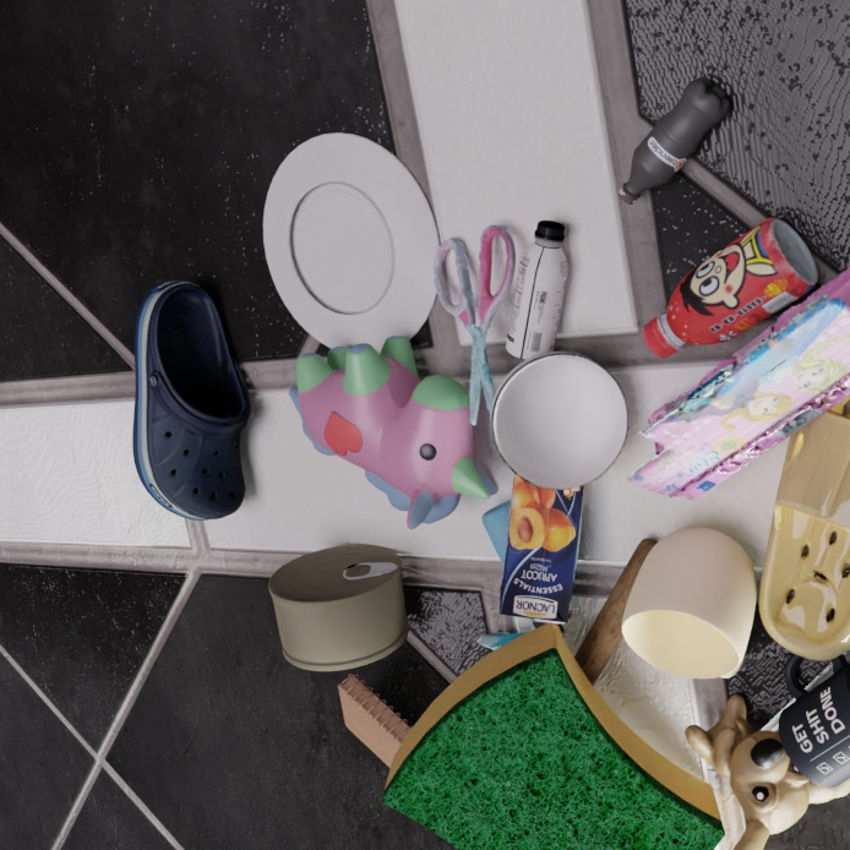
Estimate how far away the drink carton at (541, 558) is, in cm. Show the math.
Edges: (549, 488), (533, 621)
Physical size parallel to the image plane ≈ 11.6 cm
Apparent size = √((549 − 533)² + (621 − 488)²) = 134 px
Focal length ≈ 1120 px
Depth = focal length × physical size / apparent size = 1120 × 11.6 / 134 = 97.0 cm
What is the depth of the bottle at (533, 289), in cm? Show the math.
Edges: (551, 220), (528, 359)
Physical size parallel to the image plane ≈ 11.8 cm
Apparent size = √((551 − 528)² + (359 − 220)²) = 141 px
Depth = focal length × physical size / apparent size = 1120 × 11.8 / 141 = 93.7 cm
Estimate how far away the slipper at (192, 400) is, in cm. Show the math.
Edges: (195, 283), (191, 520)
Physical size parallel to the image plane ≈ 24.0 cm
Apparent size = √((195 − 191)² + (520 − 283)²) = 237 px
Depth = focal length × physical size / apparent size = 1120 × 24.0 / 237 = 113.4 cm
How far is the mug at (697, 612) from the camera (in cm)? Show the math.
Edges: (690, 527), (690, 679)
Physical size parallel to the image plane ≈ 12.3 cm
Apparent size = 679 − 527 = 152 px
Depth = focal length × physical size / apparent size = 1120 × 12.3 / 152 = 90.6 cm
